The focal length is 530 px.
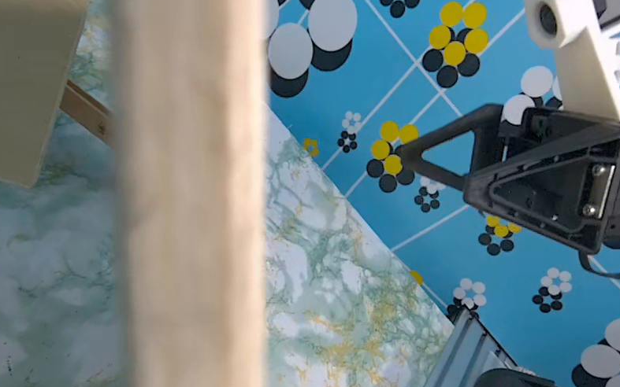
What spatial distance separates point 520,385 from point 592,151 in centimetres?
25.4

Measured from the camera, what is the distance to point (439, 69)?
790 millimetres

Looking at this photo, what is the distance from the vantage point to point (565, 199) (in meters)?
0.335

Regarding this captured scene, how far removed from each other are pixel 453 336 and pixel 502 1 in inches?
16.12

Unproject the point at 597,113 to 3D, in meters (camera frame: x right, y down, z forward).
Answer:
(0.169, -0.041, 0.368)

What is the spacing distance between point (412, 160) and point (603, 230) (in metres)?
0.137

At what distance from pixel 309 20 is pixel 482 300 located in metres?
0.470

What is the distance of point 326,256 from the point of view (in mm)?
701

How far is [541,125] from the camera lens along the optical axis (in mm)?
398

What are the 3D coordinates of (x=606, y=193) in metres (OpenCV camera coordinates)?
(0.155, 0.004, 0.321)

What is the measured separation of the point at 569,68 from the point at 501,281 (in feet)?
1.628

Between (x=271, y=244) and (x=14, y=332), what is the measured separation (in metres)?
0.330

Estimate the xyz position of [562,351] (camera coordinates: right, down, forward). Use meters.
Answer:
(0.345, 0.214, 0.801)

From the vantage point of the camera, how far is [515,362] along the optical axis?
0.831 m

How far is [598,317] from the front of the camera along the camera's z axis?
0.772m

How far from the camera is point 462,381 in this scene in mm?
717

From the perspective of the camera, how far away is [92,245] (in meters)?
0.462

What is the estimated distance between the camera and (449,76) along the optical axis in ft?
2.583
